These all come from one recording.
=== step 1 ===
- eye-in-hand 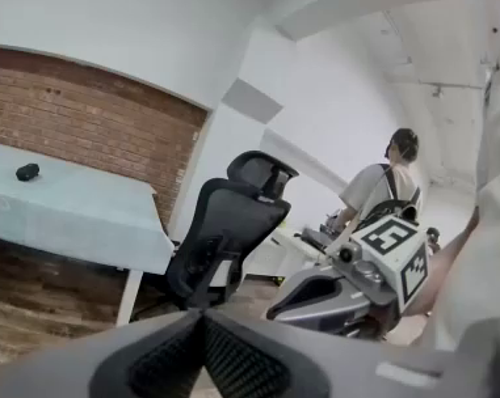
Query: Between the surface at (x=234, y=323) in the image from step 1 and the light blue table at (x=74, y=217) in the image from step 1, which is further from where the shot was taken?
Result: the light blue table at (x=74, y=217) in the image from step 1
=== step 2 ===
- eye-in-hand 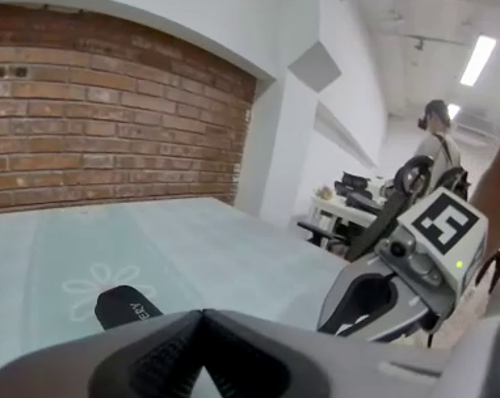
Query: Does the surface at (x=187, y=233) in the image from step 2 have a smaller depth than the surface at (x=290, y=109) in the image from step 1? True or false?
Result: true
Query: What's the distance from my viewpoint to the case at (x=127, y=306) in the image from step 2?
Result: ~7.1 in
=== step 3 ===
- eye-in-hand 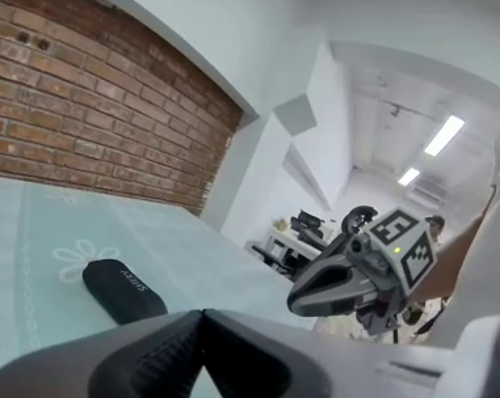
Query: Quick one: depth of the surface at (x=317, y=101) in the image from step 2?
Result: ~49.4 in
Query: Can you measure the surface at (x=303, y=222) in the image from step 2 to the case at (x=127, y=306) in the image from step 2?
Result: ~48.9 in
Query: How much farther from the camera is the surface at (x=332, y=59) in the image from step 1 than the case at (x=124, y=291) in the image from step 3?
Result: 64.1 in
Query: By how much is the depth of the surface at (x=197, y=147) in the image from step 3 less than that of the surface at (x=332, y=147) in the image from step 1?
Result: 40.2 in
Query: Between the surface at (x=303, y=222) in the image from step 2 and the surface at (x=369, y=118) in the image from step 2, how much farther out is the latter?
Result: ~61.9 in
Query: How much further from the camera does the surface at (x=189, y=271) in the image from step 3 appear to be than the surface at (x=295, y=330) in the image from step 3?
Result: ~14.1 in
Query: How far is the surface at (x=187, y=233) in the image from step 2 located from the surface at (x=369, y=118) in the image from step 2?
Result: ~133.3 in
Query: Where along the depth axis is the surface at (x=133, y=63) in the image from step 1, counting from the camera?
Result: ~38.3 in
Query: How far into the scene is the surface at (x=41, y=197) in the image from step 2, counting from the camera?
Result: ~16.6 in
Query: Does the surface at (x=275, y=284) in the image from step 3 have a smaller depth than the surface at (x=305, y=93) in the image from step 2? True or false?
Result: true
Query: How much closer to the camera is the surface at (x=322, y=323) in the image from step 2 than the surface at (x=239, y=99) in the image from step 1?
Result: 43.4 in
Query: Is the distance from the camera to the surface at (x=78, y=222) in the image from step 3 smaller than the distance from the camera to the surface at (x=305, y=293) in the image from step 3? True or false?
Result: false
